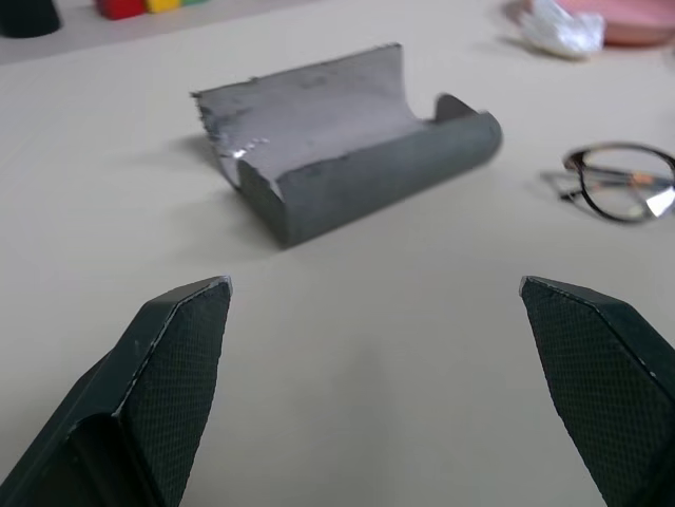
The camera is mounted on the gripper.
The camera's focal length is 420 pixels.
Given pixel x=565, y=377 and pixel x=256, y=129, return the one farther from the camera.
pixel x=256, y=129

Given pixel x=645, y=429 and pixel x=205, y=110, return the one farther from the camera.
pixel x=205, y=110

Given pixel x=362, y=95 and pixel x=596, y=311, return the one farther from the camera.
pixel x=362, y=95

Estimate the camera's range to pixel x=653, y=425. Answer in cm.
5.9

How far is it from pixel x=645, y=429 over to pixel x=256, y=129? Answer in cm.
25.0

